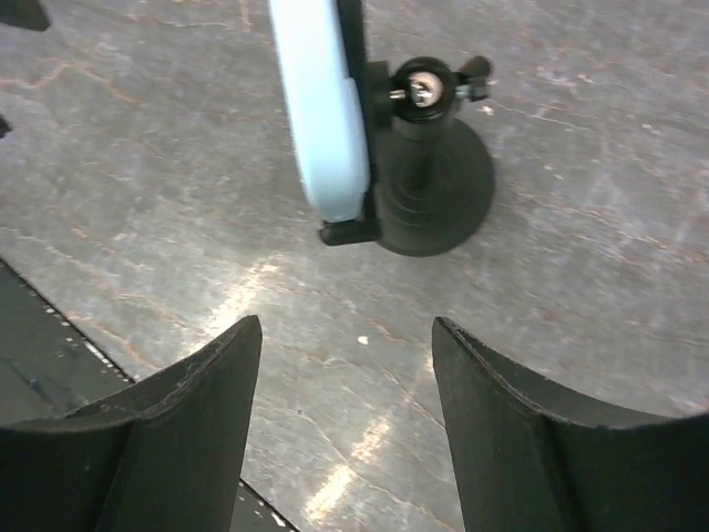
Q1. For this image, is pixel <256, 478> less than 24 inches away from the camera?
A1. Yep.

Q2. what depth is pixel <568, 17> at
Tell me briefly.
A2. Roughly 13.1 inches.

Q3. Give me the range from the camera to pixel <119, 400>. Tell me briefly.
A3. Estimated at 3.3 inches.

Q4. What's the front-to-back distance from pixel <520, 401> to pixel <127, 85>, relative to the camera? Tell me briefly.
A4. Around 11.7 inches deeper.

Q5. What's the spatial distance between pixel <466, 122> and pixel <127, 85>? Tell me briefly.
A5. 11.5 inches or so.

